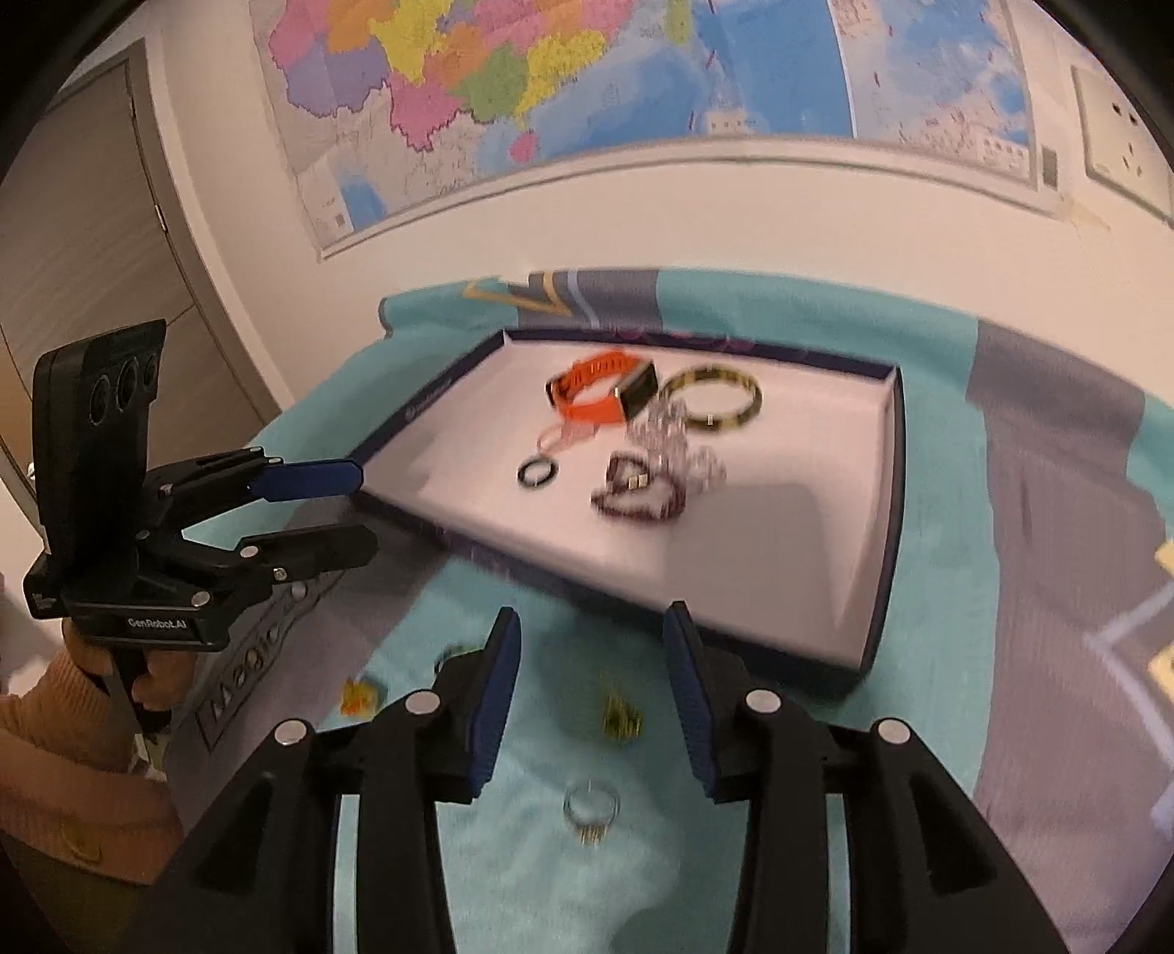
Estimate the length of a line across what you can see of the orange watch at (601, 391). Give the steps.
Actual span ≈ 6.5 cm
Edges: (557, 411), (654, 369)
Apparent span = √((654 − 557)² + (411 − 369)²) = 106 px
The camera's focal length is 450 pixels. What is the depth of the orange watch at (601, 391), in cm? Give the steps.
Depth = focal length × actual span ÷ apparent span = 450 × 6.5 ÷ 106 = 27.6 cm
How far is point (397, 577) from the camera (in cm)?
22.3
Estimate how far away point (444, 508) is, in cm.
25.0
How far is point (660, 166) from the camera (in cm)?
27.3
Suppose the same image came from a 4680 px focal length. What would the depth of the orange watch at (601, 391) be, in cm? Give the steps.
Depth = focal length × actual span ÷ apparent span = 4680 × 6.5 ÷ 106 = 287.0 cm
